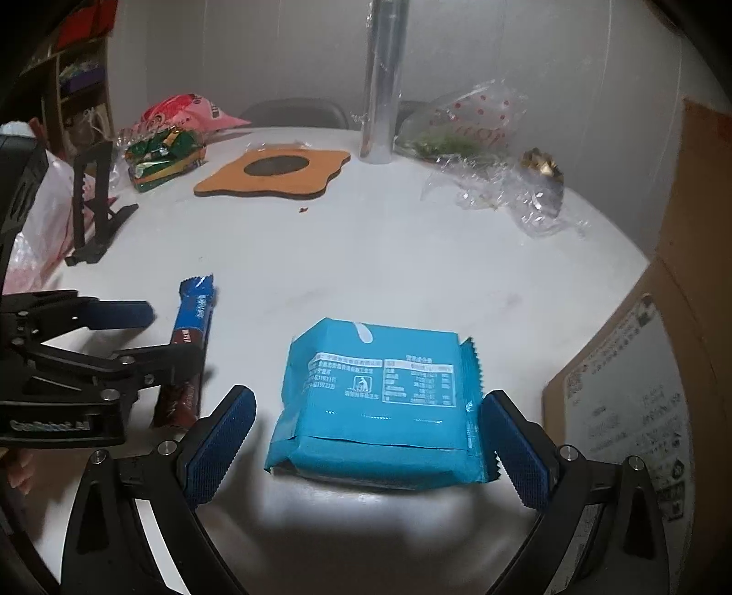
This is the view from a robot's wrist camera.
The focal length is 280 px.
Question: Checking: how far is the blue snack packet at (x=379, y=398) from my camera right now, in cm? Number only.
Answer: 10.2

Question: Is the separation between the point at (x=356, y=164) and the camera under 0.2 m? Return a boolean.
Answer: False

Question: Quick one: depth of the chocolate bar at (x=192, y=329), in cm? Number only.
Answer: 14.7

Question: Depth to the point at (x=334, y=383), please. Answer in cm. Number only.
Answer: 10.5

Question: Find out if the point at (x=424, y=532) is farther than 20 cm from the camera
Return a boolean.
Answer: False

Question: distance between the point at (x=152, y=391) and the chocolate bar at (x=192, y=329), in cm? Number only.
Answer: 4.8

